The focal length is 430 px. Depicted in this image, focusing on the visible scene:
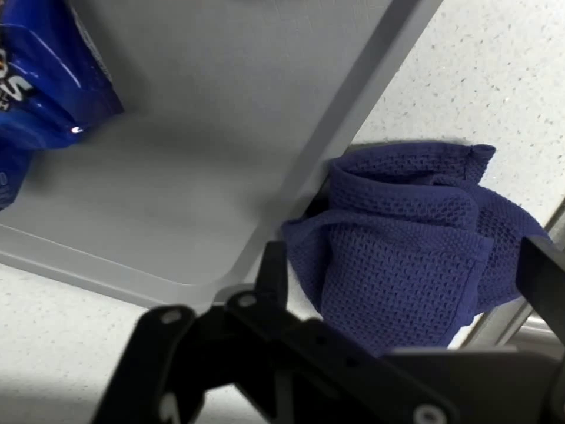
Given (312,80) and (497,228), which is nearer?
(312,80)

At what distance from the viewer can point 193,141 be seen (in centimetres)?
28.3

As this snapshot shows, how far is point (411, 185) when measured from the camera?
27.8 centimetres

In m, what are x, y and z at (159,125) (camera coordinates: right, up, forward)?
(-0.076, 0.054, 0.277)

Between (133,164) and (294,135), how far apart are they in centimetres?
10.8

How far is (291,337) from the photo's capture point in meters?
0.093

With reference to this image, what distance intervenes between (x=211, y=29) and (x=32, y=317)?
277mm

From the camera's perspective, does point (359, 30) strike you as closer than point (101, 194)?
Yes

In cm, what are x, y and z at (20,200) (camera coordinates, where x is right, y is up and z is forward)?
(-17.5, 0.8, 30.7)

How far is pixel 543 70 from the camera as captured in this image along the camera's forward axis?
258 mm

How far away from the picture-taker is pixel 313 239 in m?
0.285

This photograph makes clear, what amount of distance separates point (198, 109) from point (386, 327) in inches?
7.24

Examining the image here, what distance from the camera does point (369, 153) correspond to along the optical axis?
277 mm

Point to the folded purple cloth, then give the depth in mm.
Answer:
(406,258), 263 mm

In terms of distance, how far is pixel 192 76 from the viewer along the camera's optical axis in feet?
0.852

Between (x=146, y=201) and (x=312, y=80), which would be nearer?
(x=312, y=80)

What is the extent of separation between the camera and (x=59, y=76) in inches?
8.31

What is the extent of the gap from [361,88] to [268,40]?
0.199 ft
